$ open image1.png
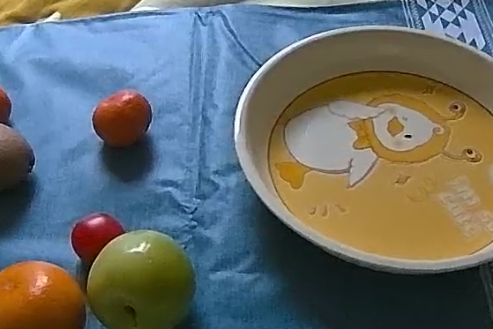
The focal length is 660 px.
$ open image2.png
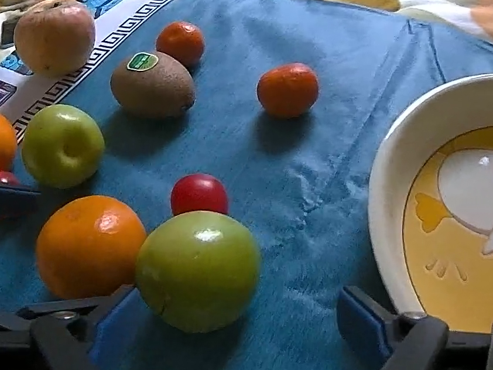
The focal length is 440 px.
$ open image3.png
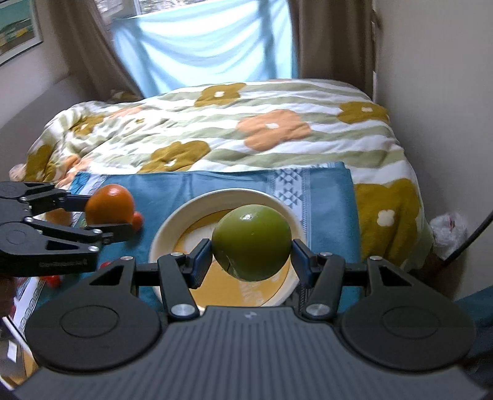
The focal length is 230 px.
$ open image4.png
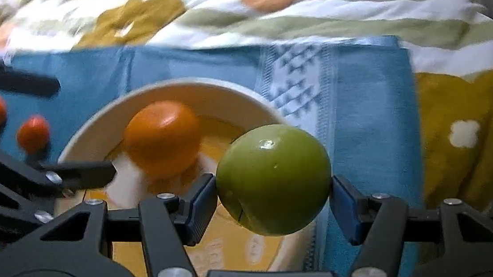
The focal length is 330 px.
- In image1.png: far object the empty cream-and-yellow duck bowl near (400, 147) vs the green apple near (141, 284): The empty cream-and-yellow duck bowl
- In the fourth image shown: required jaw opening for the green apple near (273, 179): 5 cm
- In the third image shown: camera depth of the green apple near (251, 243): 12 cm
